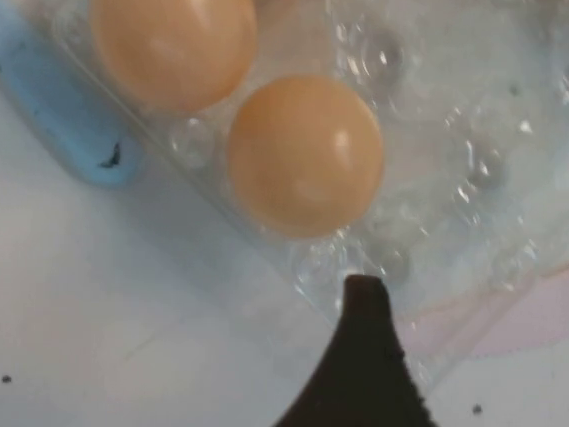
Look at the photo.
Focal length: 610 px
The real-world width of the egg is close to 2 inches.
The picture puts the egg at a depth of 6 inches.
